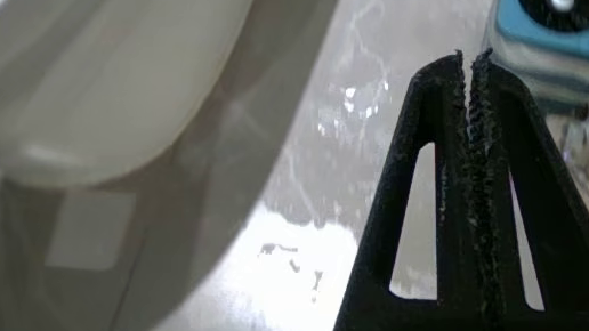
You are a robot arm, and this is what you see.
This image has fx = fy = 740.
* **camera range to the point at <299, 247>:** 0.658m
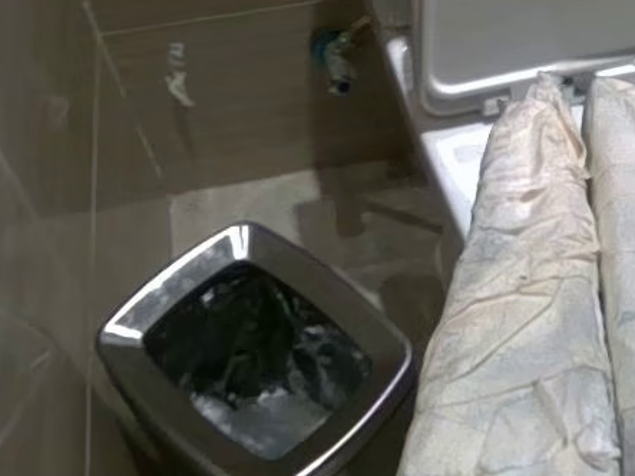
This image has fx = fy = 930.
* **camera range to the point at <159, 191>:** 1.163m
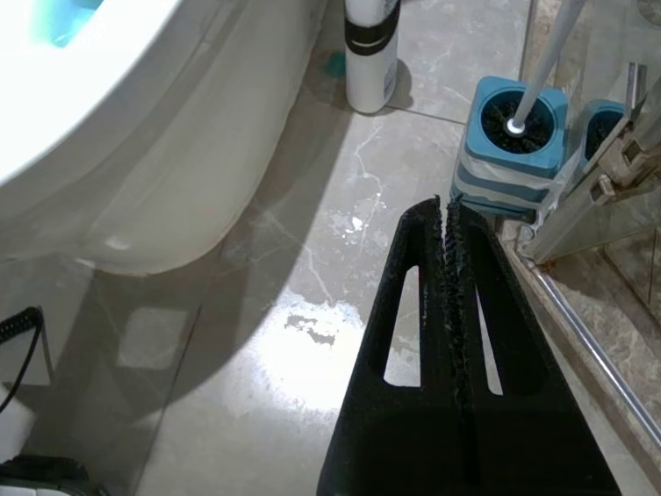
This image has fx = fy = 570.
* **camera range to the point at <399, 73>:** 0.770m
